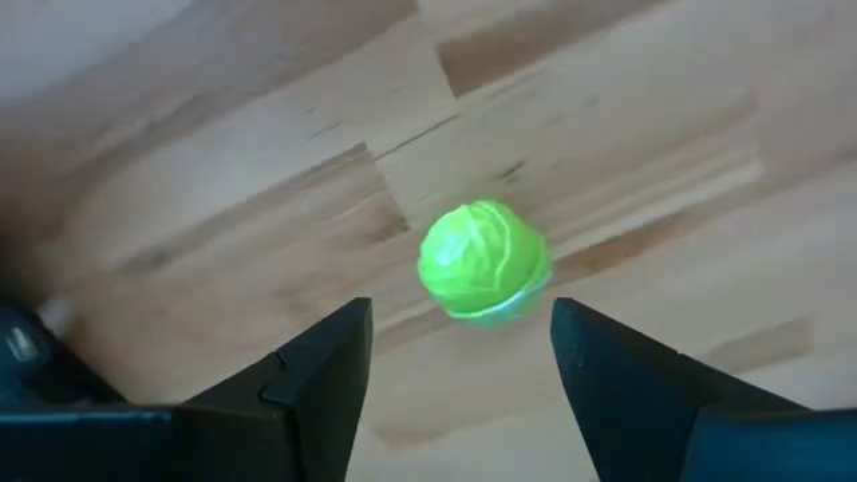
Where along the depth axis is the light green ball, counting from the camera?
A. 20.6 inches B. 6.2 inches C. 3.4 inches D. 11.3 inches
B. 6.2 inches
how much do we shift the wrist sideways to center the fingers on the light green ball
Right 0.3 inches
